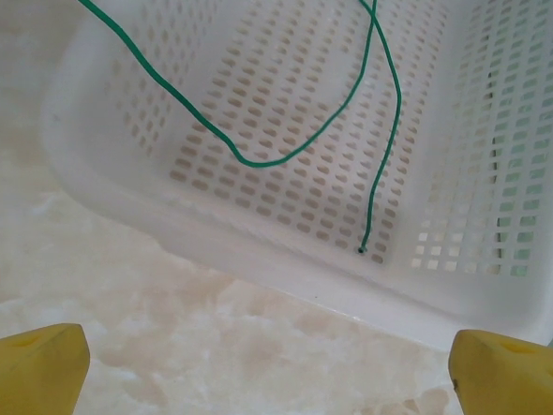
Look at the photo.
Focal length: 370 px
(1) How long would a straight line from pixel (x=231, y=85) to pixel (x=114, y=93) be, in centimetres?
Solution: Close to 12.1 cm.
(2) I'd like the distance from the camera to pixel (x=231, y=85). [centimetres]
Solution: Maybe 27.0 cm.
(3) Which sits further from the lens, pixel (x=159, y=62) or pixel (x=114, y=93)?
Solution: Farther: pixel (x=159, y=62)
